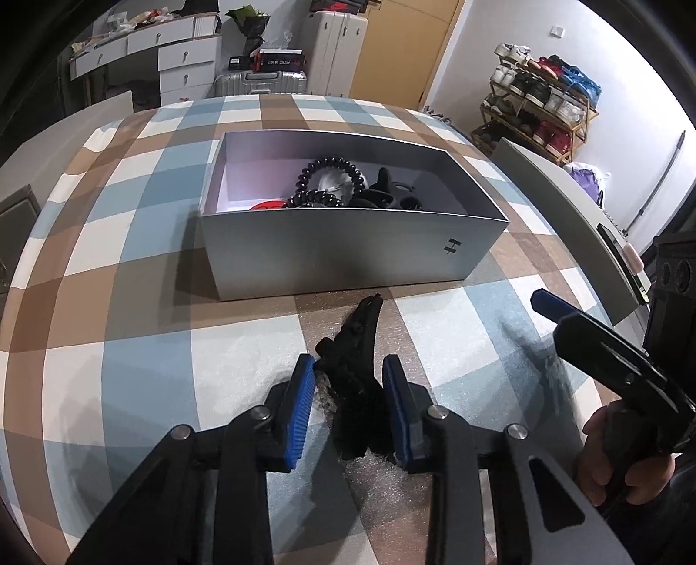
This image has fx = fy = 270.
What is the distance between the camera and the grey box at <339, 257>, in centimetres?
14.0 centimetres
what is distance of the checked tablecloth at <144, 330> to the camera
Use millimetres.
122 millimetres
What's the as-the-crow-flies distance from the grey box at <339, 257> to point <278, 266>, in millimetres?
32 millimetres
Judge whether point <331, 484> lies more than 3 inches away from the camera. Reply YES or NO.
YES
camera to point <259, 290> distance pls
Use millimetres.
146 millimetres
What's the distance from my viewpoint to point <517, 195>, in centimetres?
35.3 centimetres
